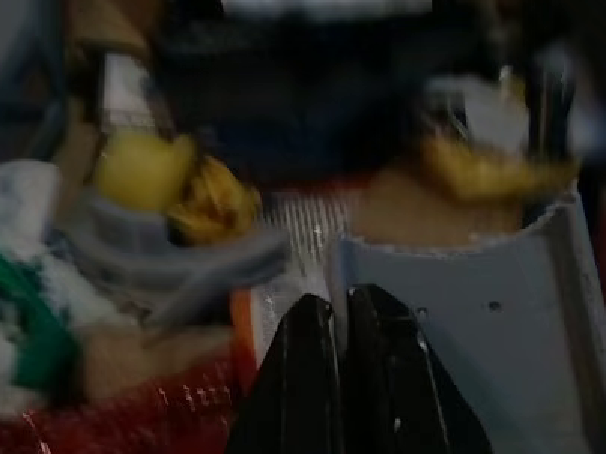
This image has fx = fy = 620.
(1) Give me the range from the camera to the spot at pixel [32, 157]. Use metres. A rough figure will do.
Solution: about 0.17 m
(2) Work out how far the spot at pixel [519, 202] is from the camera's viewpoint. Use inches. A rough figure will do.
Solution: about 7 in
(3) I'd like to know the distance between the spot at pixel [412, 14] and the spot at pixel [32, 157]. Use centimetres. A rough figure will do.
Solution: about 12 cm
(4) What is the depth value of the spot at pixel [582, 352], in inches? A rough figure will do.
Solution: about 4 in
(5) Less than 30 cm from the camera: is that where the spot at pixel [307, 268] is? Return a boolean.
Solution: true
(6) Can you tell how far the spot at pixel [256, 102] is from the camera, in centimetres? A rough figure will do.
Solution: about 17 cm
